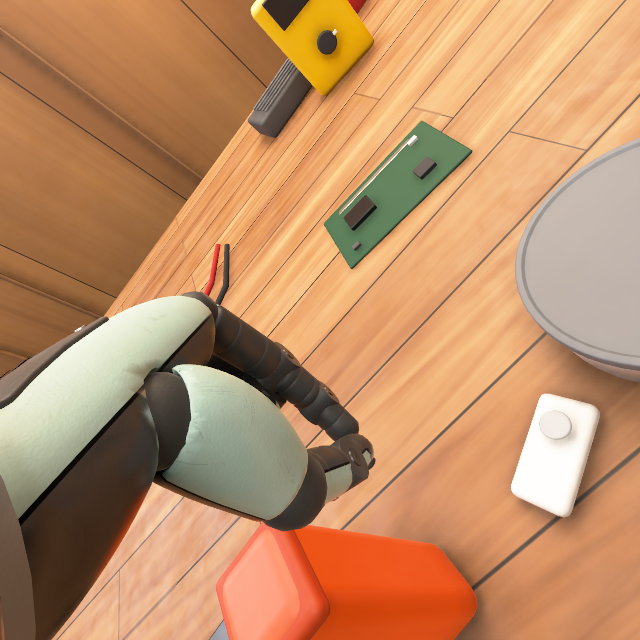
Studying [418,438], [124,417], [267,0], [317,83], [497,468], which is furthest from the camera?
[317,83]

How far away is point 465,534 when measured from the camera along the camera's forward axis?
1.005 ft

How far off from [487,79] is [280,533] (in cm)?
56.5

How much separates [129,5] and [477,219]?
133.6 cm

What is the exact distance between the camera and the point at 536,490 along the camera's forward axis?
27.3 centimetres

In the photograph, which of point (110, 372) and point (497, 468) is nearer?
point (110, 372)

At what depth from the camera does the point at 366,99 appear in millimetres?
711

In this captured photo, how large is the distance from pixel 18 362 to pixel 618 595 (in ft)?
6.400

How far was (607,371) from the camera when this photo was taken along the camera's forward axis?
0.926 ft

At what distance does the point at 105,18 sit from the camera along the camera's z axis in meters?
1.185

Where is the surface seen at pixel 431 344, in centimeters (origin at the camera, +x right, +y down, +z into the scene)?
(11.1, 2.4, 40.0)

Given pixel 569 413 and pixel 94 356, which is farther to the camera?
pixel 569 413

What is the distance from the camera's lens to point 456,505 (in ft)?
1.049

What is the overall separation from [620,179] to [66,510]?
361 millimetres

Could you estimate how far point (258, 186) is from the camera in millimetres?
881

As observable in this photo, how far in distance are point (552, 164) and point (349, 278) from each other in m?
0.253

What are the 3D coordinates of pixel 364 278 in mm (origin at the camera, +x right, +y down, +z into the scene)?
(56, -53, 511)

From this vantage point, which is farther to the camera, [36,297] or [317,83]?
[36,297]

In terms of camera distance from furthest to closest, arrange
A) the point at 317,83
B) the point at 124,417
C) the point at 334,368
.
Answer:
the point at 317,83 → the point at 334,368 → the point at 124,417

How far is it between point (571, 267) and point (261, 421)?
0.281 meters

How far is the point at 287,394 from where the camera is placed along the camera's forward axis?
5.70 inches

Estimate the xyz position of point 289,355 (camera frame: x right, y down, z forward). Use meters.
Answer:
(-0.011, 0.013, 0.145)

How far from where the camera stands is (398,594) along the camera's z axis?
21.8cm
